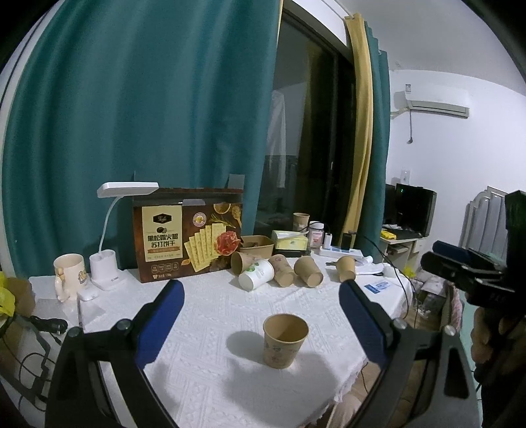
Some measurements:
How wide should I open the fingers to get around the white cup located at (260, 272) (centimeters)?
~6.1 cm
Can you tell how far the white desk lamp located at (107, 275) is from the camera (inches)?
~16.8 in
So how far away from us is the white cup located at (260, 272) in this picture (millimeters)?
~541 mm
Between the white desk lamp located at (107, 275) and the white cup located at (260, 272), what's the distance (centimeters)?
~43.7 cm
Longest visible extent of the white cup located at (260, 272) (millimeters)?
~105 mm
